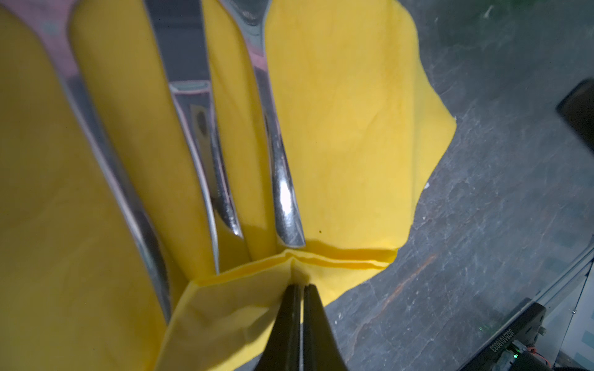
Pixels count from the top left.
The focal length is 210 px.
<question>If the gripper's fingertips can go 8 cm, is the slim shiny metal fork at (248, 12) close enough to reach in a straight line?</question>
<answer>No</answer>
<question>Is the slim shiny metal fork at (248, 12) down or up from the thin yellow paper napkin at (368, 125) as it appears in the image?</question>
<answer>up</answer>
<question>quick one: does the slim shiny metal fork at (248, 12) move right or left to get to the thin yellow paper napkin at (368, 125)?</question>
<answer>right</answer>
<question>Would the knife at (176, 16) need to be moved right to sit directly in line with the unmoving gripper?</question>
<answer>Yes</answer>
